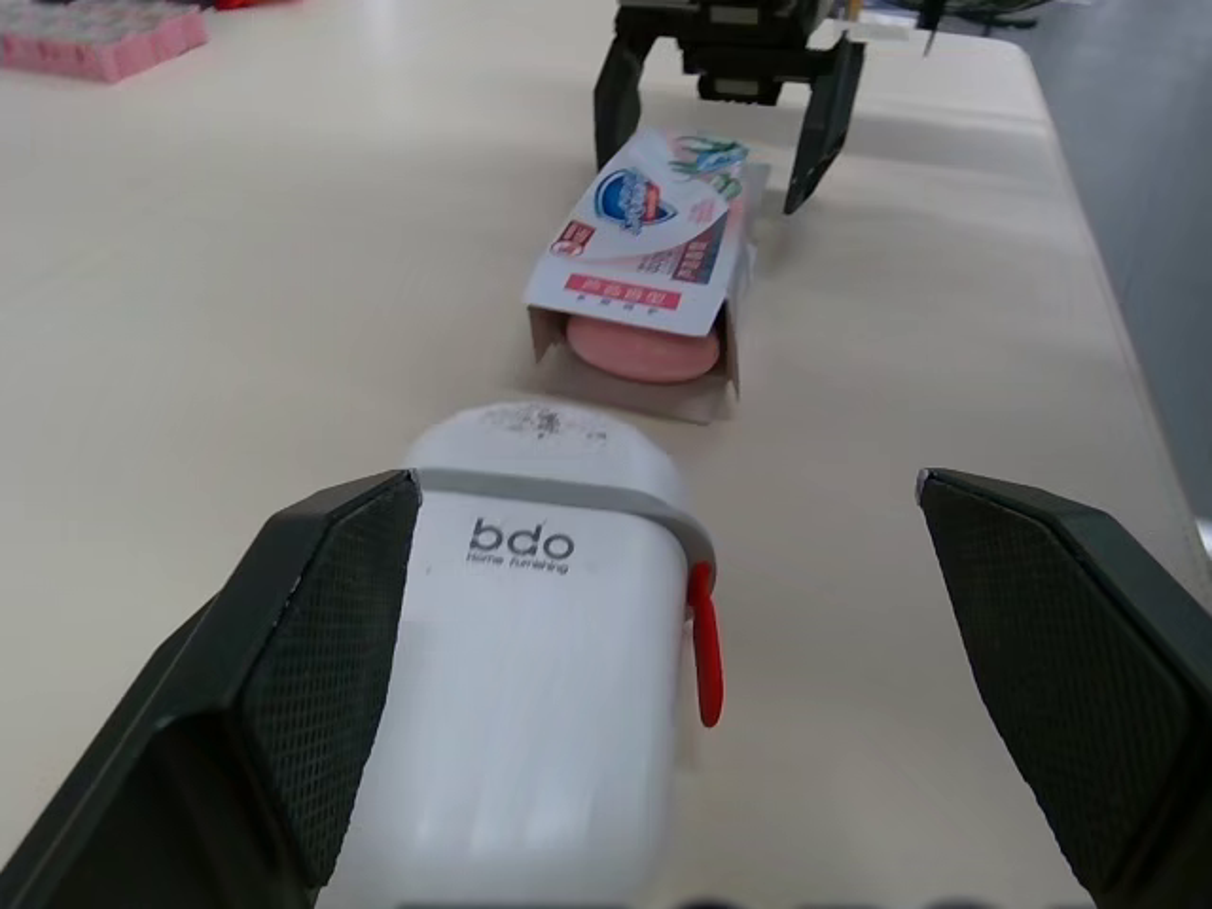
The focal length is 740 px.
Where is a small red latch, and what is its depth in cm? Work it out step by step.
Pixel: (709, 661)
Edge pixels: (698, 565), (715, 723)
Apparent size = sqrt((715 - 698)^2 + (723 - 565)^2) = 159 px
Real size ≈ 3.0 cm
Depth = focal length * real size / apparent size = 740 * 3.0 / 159 = 14.0 cm
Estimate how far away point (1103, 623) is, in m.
0.066
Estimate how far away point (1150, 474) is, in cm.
21.3
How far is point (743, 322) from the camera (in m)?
0.260
